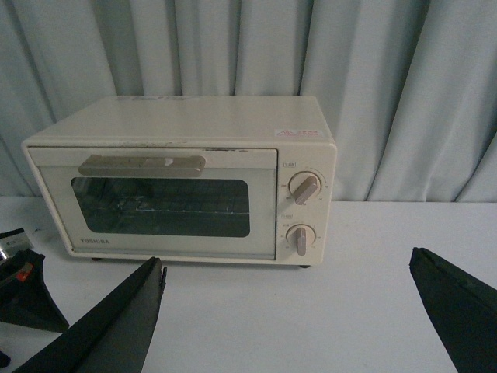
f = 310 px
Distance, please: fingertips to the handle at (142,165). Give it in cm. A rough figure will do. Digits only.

26

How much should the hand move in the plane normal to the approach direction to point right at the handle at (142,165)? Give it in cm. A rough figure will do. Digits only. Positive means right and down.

[-12, 7]

